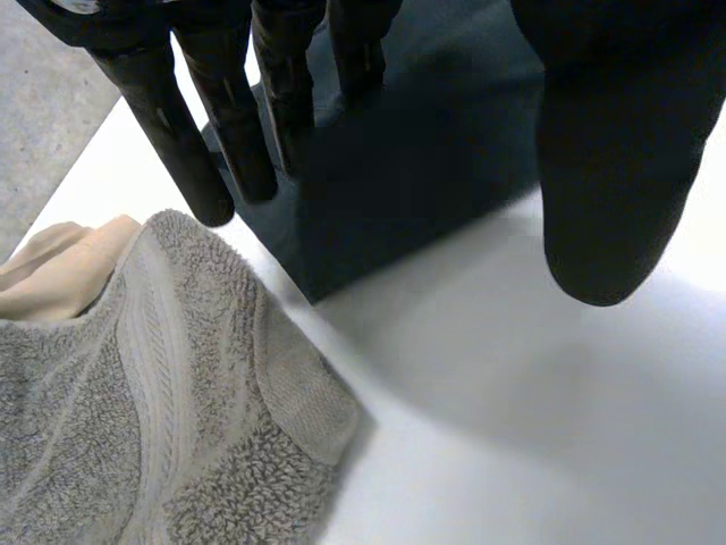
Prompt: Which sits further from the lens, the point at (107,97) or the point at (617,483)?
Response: The point at (107,97) sits farther back.

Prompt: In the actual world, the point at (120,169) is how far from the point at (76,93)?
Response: They're about 8.5 in apart.

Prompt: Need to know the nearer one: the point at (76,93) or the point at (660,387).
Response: I'd say the point at (660,387).

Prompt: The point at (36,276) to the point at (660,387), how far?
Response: My estimate is 12.9 in.

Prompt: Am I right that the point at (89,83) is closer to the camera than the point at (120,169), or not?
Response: no

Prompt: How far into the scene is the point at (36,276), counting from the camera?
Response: That's 10.8 in.

